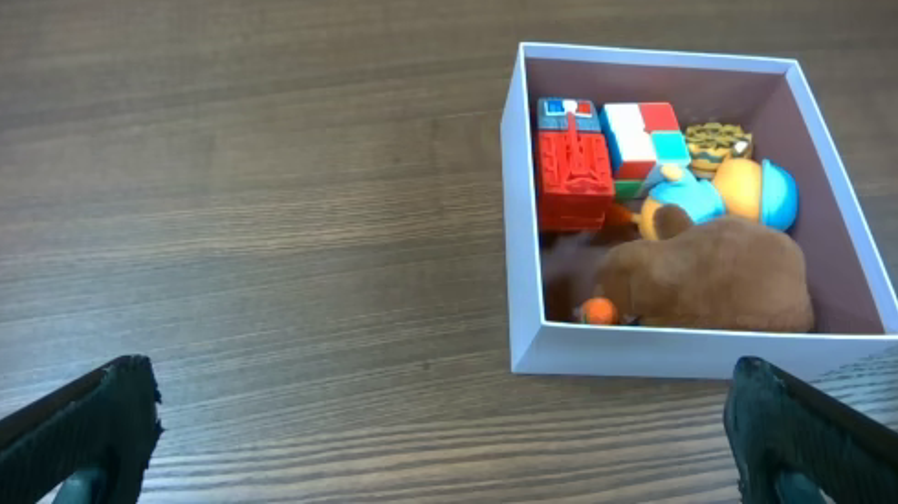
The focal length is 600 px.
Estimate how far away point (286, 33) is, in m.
0.51
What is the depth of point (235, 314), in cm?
37.3
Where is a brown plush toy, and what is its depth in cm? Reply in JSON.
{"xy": [713, 277], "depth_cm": 31.5}
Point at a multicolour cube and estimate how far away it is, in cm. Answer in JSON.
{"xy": [640, 125], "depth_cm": 40.8}
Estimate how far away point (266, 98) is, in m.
0.47
